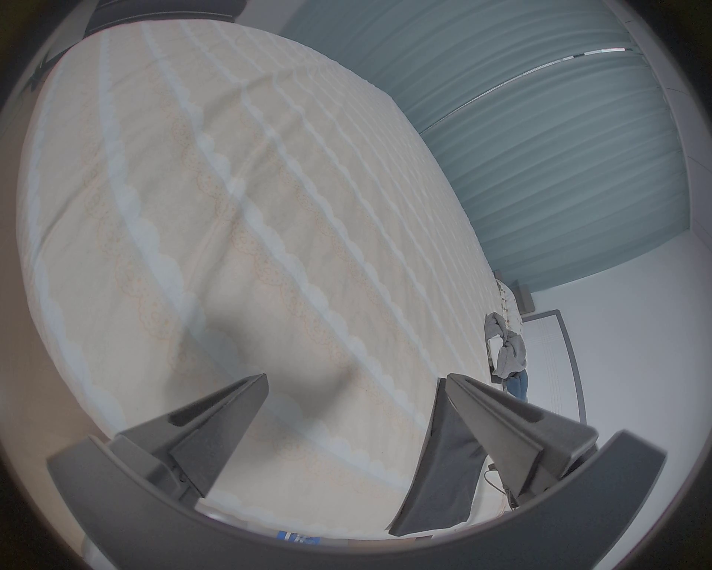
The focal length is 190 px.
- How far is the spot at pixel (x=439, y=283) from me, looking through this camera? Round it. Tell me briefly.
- 35 centimetres or so.
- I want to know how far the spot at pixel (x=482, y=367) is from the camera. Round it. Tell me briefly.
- Around 45 centimetres.
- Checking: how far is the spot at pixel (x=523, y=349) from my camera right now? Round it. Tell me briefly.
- Looks like 51 centimetres.
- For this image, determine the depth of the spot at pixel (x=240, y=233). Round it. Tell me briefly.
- The camera is 12 centimetres from the spot at pixel (x=240, y=233).
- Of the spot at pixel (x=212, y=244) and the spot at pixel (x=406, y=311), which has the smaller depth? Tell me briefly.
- The spot at pixel (x=212, y=244) is nearer.
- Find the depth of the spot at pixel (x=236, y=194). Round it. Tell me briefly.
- About 13 centimetres.
